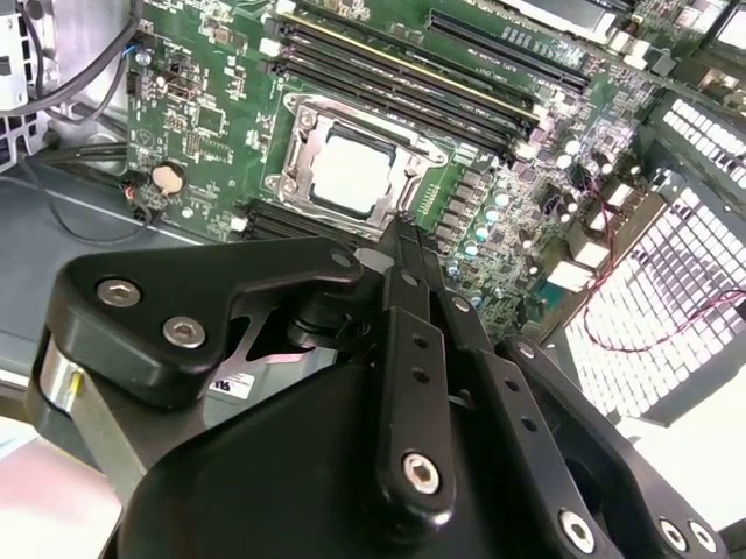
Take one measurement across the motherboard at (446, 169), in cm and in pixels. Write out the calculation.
Real span ~ 31.7 cm
Edge pixels: (131, 169), (639, 169)
Apparent span = 639 - 131 = 508 px
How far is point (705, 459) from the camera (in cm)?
45.9
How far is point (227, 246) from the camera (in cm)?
9.5
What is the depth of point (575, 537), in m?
0.061
